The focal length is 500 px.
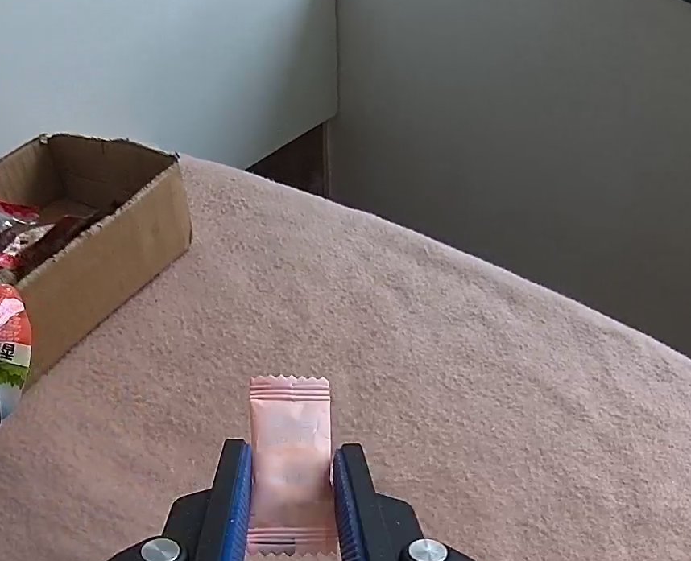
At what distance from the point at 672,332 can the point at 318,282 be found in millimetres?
657

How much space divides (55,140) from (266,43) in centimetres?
35.8

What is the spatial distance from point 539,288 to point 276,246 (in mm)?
168

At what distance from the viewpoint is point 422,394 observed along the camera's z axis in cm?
23.3

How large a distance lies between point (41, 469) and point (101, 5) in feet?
1.358

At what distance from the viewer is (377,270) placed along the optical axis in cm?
30.1

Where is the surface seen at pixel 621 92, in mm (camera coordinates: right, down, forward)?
(362, -250, 541)

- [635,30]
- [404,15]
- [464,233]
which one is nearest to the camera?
[635,30]

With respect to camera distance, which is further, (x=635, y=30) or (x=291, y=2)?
(x=291, y=2)

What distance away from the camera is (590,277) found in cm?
70.8

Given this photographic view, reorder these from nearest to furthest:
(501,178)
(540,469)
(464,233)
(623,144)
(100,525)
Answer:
1. (100,525)
2. (540,469)
3. (623,144)
4. (501,178)
5. (464,233)

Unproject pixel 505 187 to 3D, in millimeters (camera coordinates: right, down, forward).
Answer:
(243, -143, 718)

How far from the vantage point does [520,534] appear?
0.179 metres

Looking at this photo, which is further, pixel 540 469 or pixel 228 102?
pixel 228 102

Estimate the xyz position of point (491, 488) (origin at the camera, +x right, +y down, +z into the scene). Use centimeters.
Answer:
(6.6, 8.8, 19.6)

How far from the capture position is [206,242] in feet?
1.059

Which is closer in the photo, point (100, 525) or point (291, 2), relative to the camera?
point (100, 525)

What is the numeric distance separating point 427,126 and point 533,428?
1.968ft

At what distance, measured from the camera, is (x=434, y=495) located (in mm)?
194

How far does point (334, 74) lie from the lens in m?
0.761

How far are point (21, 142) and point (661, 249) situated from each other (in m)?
0.790

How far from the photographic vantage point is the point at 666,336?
671 millimetres

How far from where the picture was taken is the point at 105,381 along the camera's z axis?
230mm
